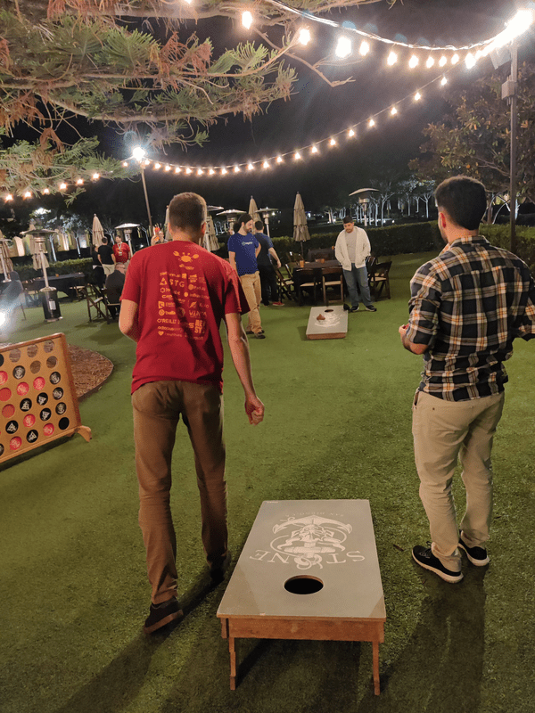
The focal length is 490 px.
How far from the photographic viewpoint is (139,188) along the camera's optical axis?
4484cm

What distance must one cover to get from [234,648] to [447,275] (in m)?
1.78

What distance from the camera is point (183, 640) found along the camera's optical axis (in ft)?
7.51

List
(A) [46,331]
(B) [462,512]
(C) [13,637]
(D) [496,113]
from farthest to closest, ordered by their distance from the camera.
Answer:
(D) [496,113] > (A) [46,331] > (B) [462,512] > (C) [13,637]

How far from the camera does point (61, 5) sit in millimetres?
3973

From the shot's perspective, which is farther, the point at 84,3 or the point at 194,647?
the point at 84,3

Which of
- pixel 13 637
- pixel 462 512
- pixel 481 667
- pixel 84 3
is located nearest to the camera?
pixel 481 667

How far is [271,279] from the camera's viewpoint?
38.8 ft

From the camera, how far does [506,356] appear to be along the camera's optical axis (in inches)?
91.0

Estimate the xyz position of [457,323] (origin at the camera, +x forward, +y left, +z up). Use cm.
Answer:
(213, -83, 15)

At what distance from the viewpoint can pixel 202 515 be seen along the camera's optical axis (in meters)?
2.58

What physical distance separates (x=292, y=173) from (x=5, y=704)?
57.8 metres

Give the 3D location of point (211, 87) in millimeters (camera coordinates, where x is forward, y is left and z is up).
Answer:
(7105, 812, 3919)

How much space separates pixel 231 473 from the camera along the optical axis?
391 cm

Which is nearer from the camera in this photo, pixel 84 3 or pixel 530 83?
pixel 84 3

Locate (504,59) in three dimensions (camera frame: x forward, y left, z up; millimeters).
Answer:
(7359, -3575, 4490)

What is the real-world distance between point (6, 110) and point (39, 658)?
575cm

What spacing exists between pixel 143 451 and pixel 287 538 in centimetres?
91

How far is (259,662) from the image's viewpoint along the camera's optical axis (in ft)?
6.95

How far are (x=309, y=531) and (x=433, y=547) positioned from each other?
664 mm

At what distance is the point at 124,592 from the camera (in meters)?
2.67

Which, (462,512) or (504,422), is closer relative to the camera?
(462,512)

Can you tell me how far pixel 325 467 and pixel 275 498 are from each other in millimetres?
570
